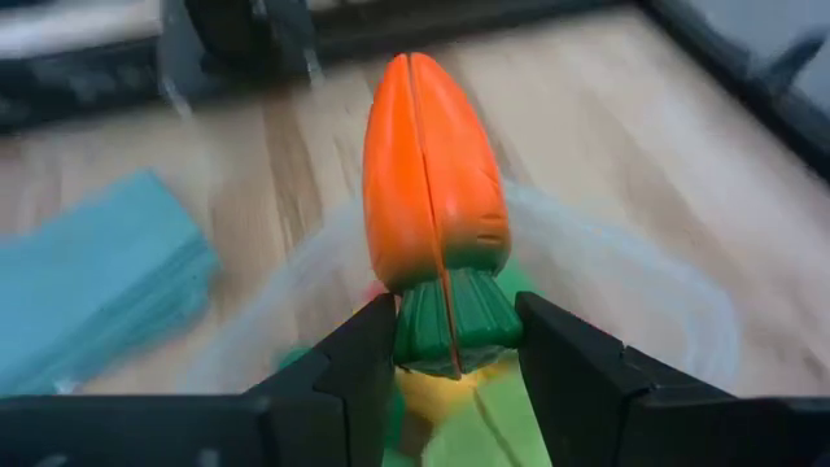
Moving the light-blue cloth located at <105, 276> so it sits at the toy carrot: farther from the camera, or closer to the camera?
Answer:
closer
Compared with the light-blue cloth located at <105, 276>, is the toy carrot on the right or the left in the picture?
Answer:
right
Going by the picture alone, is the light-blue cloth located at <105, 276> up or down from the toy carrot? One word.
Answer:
down
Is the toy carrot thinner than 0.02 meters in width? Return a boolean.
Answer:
False
